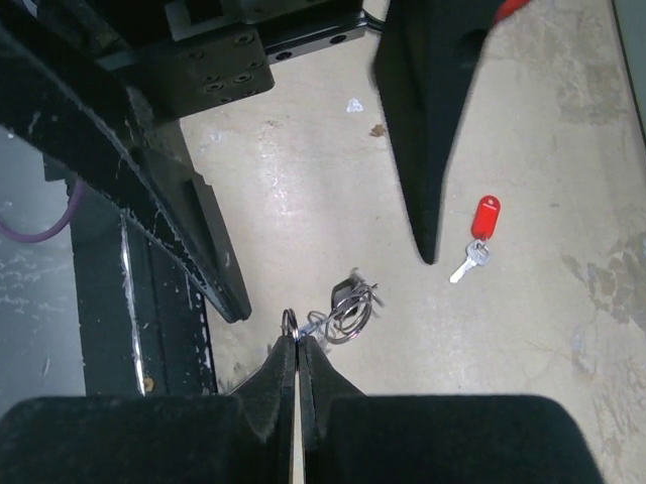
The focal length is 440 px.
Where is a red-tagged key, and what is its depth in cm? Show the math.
Pixel: (490, 206)
Endpoints: (480, 239), (492, 195)
Span in pixels = √((492 - 480)² + (239 - 195)²) = 46 px
True span ≈ 4.9 cm
Distance = focal length × true span / span in pixels = 440 × 4.9 / 46 = 46.9 cm
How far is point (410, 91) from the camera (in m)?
0.123
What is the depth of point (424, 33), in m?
0.101
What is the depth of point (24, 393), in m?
0.384
